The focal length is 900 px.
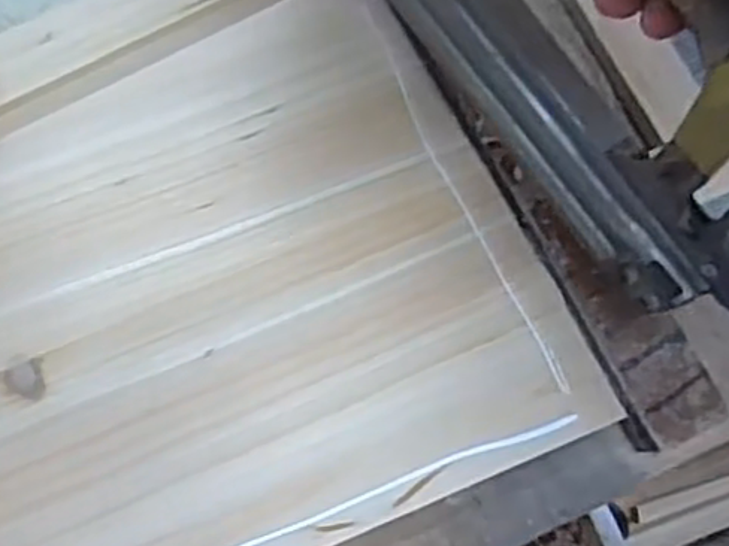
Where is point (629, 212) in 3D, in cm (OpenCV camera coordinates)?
(8.7, -2.0, 35.9)

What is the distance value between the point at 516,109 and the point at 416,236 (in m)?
0.060

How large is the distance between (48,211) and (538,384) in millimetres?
203

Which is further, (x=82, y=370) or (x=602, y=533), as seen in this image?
(x=602, y=533)

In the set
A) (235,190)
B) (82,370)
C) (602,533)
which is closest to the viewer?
(82,370)

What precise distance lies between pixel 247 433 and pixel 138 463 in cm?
4.4

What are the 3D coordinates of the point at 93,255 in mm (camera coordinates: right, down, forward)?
(-105, -7, 339)

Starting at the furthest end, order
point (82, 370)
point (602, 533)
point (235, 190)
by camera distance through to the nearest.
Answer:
point (602, 533) > point (235, 190) > point (82, 370)

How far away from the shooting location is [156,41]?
1.217 feet

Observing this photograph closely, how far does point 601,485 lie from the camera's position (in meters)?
0.394

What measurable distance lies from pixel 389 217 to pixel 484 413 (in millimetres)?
86

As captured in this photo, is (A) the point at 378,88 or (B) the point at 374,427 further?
(A) the point at 378,88

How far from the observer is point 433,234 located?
38.7 centimetres

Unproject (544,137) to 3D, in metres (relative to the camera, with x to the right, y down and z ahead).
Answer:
(0.060, -0.048, 0.364)

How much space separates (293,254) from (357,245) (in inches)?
1.04

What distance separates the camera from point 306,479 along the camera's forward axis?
1.141 feet

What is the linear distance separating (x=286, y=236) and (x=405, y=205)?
5.1 cm

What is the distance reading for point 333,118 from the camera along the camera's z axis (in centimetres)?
38.9

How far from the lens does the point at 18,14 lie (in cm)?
34.9

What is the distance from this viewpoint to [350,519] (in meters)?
0.346

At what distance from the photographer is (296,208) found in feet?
1.224

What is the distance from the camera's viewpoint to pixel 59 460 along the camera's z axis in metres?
0.320
